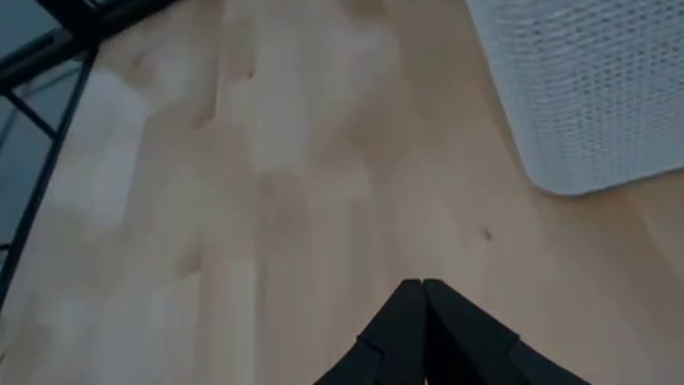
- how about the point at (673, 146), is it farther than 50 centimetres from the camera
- nope
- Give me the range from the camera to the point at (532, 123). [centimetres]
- In camera coordinates, the point at (532, 123) has a depth of 19.8 centimetres.
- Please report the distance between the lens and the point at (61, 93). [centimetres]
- Measured from the camera, the point at (61, 93) is 61.5 centimetres away.
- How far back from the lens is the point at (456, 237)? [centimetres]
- The distance from the camera to the point at (456, 237) is 25.2 centimetres.
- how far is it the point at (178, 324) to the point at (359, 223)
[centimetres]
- Measured in 3D, the distance from the point at (178, 324) to the point at (359, 223) is 13.6 centimetres.
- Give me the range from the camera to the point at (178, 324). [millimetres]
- The point at (178, 324) sits 306 millimetres from the camera.
